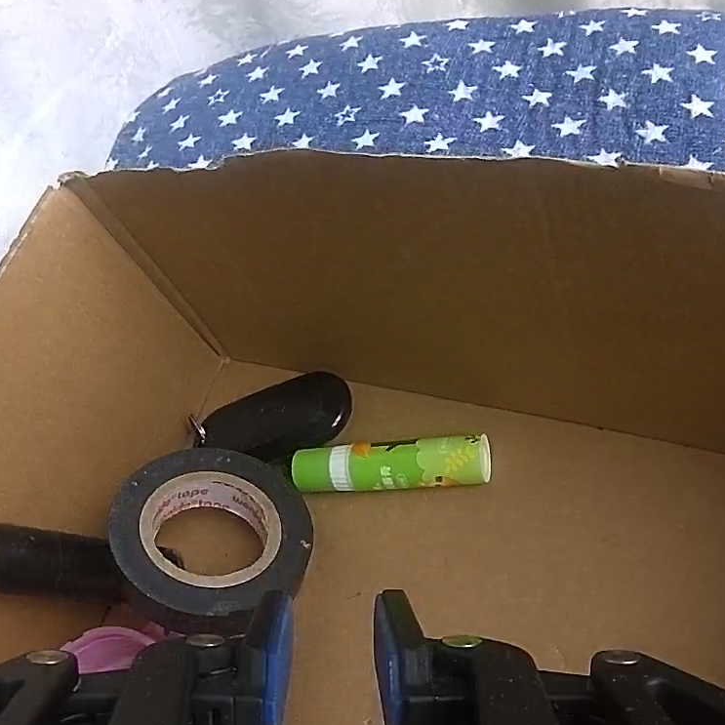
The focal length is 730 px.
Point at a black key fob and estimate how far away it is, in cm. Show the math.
Pixel: (286, 409)
Endpoints: (261, 389), (289, 459)
Span in the image = √((289 - 261)² + (459 - 389)²) = 75 px
Physical span ≈ 2.8 cm
Depth = focal length × physical span / span in the image = 730 × 2.8 / 75 = 27.3 cm
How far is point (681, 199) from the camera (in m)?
0.124
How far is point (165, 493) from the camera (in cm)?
23.2
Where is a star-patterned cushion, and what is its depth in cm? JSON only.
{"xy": [437, 81], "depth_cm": 32.6}
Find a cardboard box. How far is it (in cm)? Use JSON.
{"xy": [535, 277], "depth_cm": 16.7}
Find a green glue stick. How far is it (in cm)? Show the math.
Pixel: (394, 464)
Endpoints: (290, 472), (491, 458)
Span in the image = √((491 - 290)² + (472 - 458)²) = 201 px
Physical span ≈ 6.6 cm
Depth = focal length × physical span / span in the image = 730 × 6.6 / 201 = 24.0 cm
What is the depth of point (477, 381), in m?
0.225
